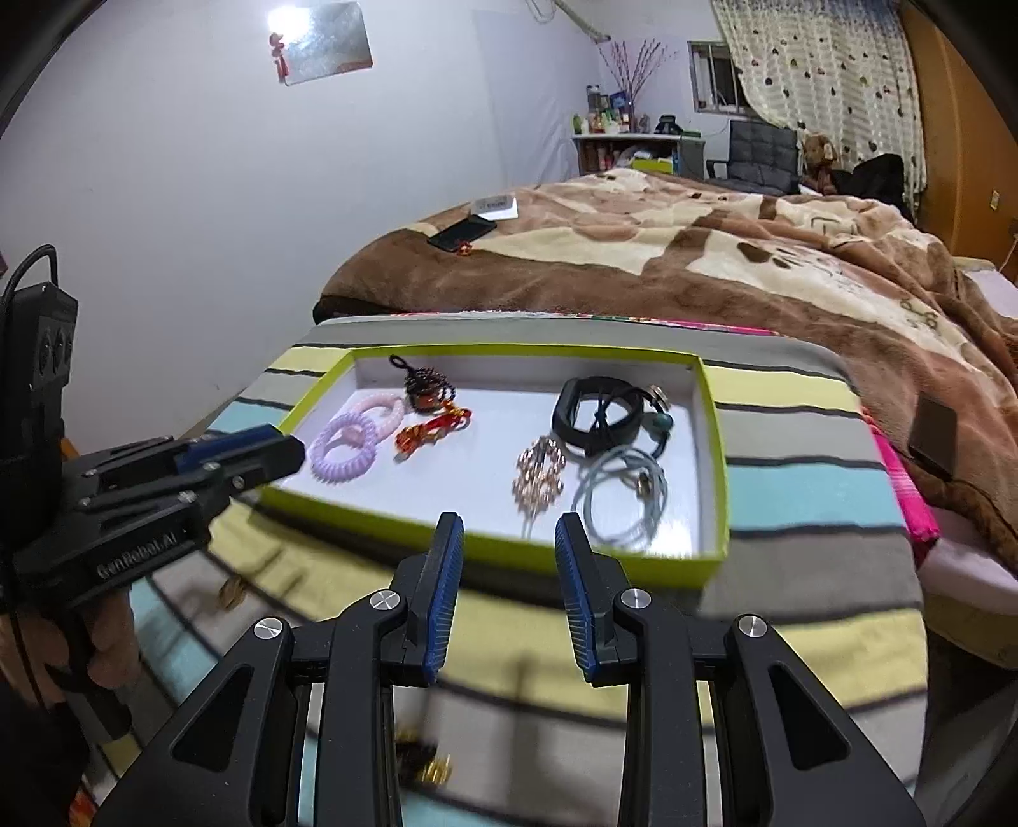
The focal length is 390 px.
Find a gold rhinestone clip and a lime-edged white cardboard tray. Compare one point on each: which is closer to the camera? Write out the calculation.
Gold rhinestone clip: at (539, 474), depth ≈ 21.9 cm
Lime-edged white cardboard tray: at (713, 420), depth ≈ 19.1 cm
Compare the depths: 19.1 < 21.9
Closer to the camera: lime-edged white cardboard tray
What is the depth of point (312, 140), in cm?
104.6
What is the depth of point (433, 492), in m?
0.224
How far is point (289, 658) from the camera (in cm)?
6.1
